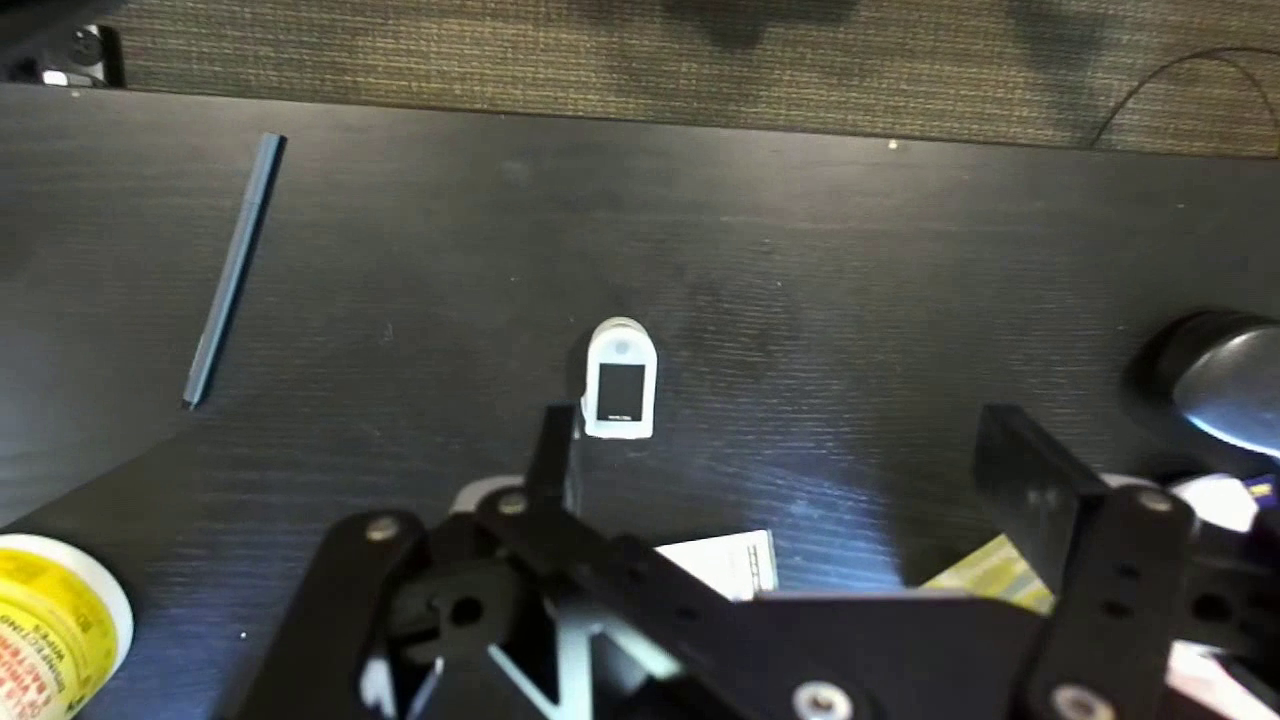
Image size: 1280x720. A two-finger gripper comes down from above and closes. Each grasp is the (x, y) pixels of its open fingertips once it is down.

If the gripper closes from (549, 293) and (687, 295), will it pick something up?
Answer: No

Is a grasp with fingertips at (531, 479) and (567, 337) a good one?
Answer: No

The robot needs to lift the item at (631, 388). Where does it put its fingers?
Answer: [[569, 371], [669, 371]]

